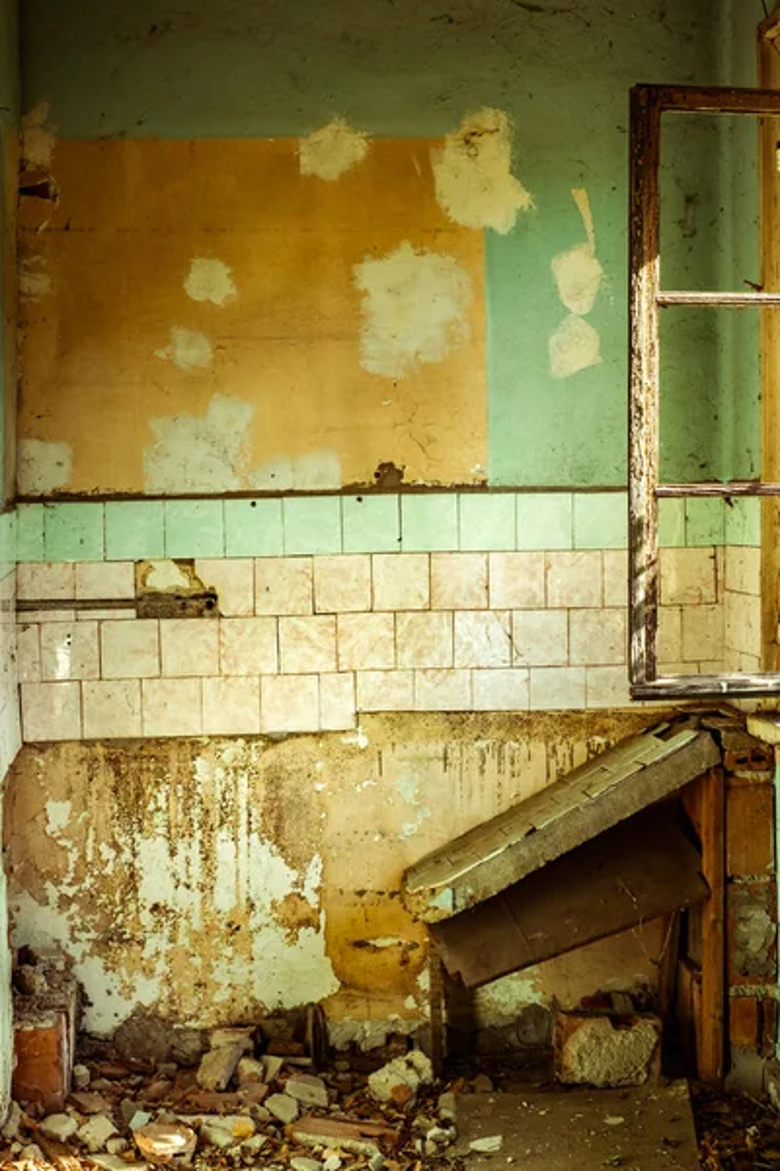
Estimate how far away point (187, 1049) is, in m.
4.098
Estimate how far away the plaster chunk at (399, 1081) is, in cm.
385.9
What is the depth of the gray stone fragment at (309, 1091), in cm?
378.5
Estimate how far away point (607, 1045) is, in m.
3.820
